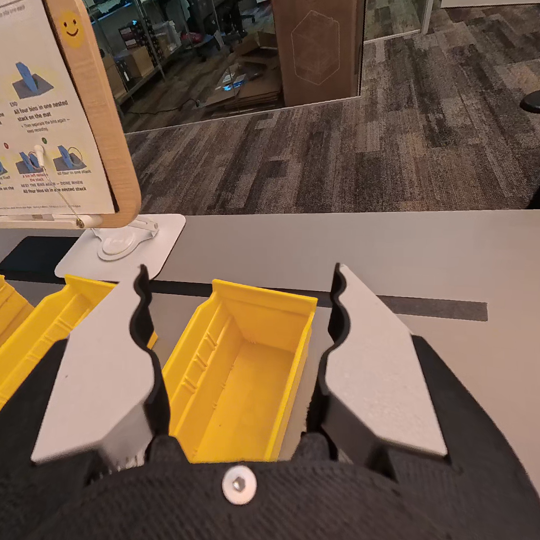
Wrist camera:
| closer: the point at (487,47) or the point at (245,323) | The point at (245,323) |
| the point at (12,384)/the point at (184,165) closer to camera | The point at (12,384) |
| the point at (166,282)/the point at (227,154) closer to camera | The point at (166,282) |
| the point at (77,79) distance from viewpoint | 265 millimeters |
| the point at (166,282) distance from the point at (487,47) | 3261 millimeters |
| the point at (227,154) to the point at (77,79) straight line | 2067 millimeters |
